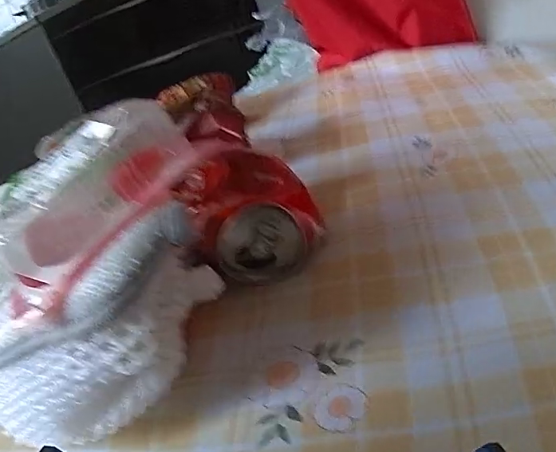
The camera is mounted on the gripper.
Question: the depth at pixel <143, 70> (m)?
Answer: 2.037 m, roughly.

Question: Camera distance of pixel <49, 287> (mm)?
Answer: 215 mm or so.

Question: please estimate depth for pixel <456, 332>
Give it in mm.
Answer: I'd estimate 231 mm.

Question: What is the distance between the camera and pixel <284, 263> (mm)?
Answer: Somewhere near 302 mm.

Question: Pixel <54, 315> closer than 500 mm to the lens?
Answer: Yes

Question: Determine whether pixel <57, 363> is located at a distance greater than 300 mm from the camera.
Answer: No

